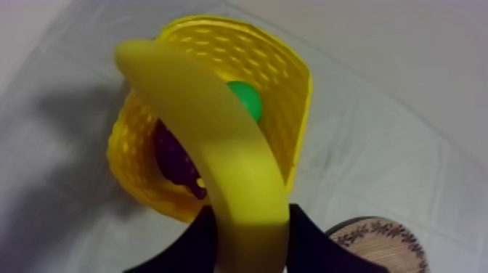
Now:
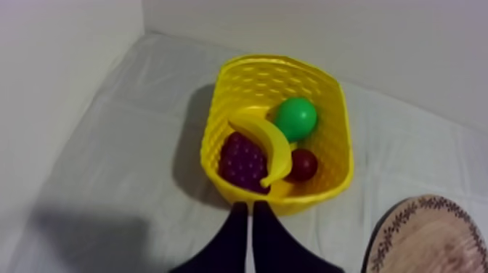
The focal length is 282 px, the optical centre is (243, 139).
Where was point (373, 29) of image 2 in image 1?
[379, 10]
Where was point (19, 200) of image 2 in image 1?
out of view
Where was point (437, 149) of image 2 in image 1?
[414, 165]
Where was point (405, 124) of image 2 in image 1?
[386, 126]
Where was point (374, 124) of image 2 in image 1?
[349, 119]
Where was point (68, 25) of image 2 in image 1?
out of view
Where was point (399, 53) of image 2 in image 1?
[403, 46]
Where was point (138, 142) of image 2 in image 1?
[72, 97]
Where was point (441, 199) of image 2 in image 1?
[399, 227]
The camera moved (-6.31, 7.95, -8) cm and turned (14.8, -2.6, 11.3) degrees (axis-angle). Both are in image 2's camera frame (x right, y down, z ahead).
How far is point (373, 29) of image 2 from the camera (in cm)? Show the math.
Match in image 1: (379, 10)
Lens distortion: too large to triangulate
Estimated depth: about 51.6 cm
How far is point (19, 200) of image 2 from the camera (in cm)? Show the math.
Match in image 1: out of view, so can't triangulate
Estimated depth: about 33.3 cm
